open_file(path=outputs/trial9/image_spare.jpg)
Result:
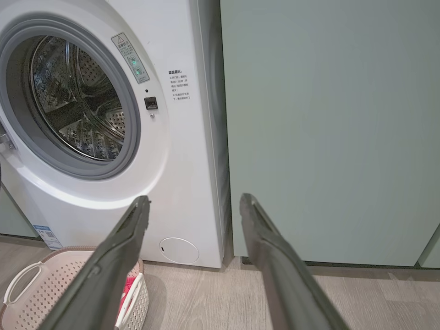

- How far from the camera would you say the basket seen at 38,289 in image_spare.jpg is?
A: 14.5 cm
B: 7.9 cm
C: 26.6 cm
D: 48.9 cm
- D: 48.9 cm
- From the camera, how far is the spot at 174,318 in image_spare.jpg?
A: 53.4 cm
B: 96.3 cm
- A: 53.4 cm
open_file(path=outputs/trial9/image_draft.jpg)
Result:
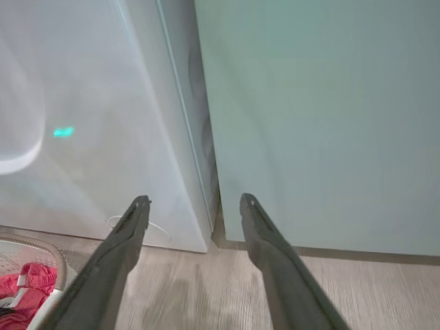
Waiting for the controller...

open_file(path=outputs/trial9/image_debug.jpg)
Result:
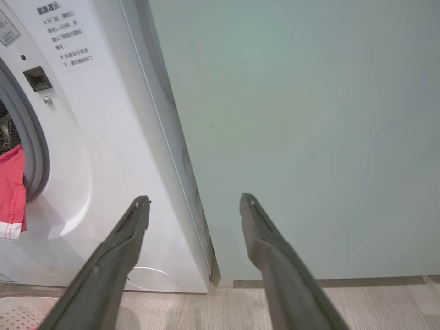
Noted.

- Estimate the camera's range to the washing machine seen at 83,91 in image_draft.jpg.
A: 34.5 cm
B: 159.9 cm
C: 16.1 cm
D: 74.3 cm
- C: 16.1 cm
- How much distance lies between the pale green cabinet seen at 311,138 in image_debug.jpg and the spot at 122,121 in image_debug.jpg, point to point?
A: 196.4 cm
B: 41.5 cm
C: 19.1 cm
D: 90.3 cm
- C: 19.1 cm
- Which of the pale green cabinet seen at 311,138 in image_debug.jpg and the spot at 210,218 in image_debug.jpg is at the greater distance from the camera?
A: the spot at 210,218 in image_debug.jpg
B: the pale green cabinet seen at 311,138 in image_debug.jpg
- A: the spot at 210,218 in image_debug.jpg
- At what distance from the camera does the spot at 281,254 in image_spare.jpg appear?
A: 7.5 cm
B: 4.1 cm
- A: 7.5 cm
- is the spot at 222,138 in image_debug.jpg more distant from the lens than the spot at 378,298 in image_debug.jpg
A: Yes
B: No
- B: No
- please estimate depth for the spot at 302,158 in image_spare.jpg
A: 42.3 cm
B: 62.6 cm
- A: 42.3 cm
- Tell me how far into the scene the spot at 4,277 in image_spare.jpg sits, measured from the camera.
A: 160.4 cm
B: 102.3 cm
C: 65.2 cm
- C: 65.2 cm
